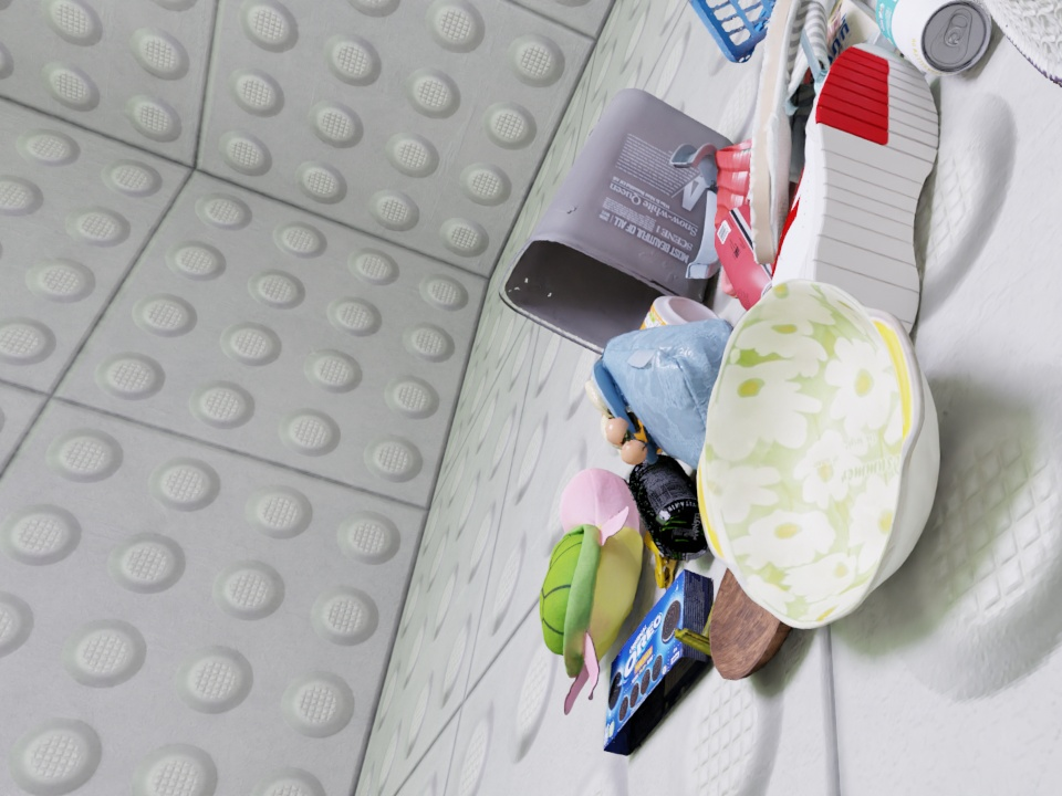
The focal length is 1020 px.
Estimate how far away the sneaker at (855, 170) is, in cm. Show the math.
Opposite edges: (899, 57), (847, 293)
Real size across the line of sight ≈ 16.3 cm
Size in pixels = √((899 - 847)² + (293 - 57)²) = 242 px
Depth = focal length × real size / size in pixels = 1020 × 16.3 / 242 = 68.7 cm
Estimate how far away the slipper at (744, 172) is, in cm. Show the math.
Opposite edges: (787, 76), (741, 305)
Real size across the line of sight ≈ 21.2 cm
Size in pixels = √((787 - 741)² + (305 - 76)²) = 234 px
Depth = focal length × real size / size in pixels = 1020 × 21.2 / 234 = 92.4 cm
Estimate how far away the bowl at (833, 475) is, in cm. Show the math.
Opposite edges: (818, 281), (818, 627)
Real size across the line of sight ≈ 19.2 cm
Size in pixels = 627 - 281 = 346 px
Depth = focal length × real size / size in pixels = 1020 × 19.2 / 346 = 56.6 cm
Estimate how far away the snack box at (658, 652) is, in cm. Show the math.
Opposite edges: (712, 591), (605, 731)
Real size across the line of sight ≈ 13.9 cm
Size in pixels = √((712 - 605)² + (731 - 591)²) = 176 px
Depth = focal length × real size / size in pixels = 1020 × 13.9 / 176 = 80.6 cm
